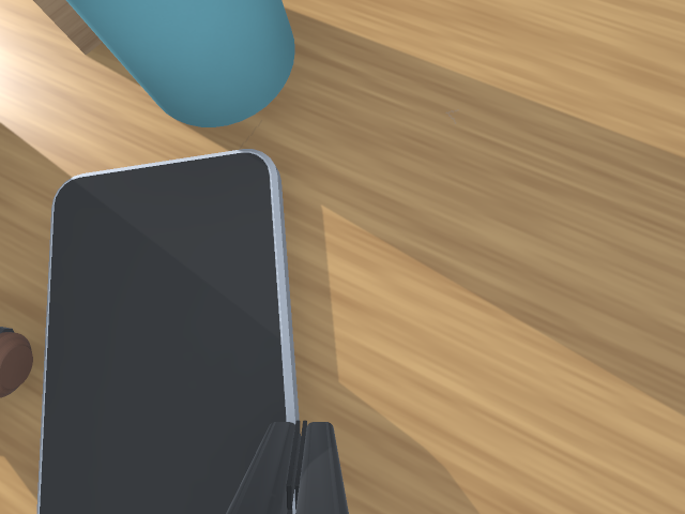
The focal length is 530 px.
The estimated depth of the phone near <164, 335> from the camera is 14.5 cm.
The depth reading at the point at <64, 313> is 15.0 cm.
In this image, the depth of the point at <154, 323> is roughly 14.6 cm.
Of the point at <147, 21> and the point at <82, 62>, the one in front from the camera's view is the point at <147, 21>.
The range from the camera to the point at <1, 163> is 17.6 cm.
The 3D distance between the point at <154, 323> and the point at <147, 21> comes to 7.7 cm.
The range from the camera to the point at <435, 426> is 13.8 cm.
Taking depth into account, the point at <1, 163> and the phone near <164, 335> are 8.8 cm apart.
